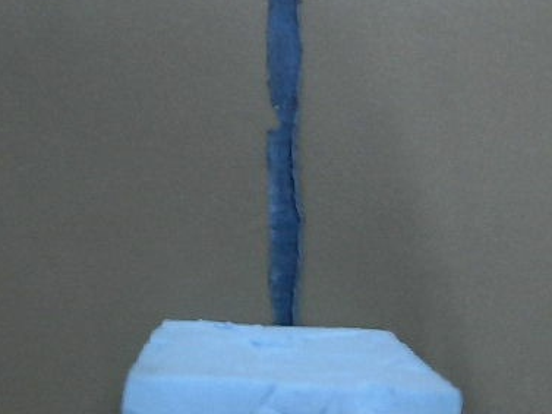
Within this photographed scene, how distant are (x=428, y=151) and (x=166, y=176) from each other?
0.238 feet

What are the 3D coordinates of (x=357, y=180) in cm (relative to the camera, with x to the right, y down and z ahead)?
(2.2, -0.7, 18.8)

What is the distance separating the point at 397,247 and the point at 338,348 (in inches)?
1.70

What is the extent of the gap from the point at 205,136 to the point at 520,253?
92mm

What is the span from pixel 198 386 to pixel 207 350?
0.88 inches

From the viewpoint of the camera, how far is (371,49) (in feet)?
0.620

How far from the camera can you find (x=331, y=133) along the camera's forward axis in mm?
188

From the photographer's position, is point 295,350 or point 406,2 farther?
point 406,2

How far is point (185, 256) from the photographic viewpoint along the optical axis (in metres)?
0.185

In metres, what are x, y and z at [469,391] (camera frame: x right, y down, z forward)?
(0.051, 0.049, 0.190)

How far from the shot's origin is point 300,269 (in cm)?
18.7

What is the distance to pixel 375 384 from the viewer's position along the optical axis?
0.125m

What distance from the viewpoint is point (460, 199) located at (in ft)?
0.624

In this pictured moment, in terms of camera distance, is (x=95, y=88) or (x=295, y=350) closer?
(x=295, y=350)

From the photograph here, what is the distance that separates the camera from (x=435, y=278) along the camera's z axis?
0.190m

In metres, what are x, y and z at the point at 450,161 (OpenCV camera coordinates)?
(0.048, -0.013, 0.190)

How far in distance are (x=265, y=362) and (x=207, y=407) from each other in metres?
0.019

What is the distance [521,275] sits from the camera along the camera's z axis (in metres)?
0.191

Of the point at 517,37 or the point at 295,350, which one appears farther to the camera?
the point at 517,37

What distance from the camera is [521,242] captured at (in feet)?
0.628

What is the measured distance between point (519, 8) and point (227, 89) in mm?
85
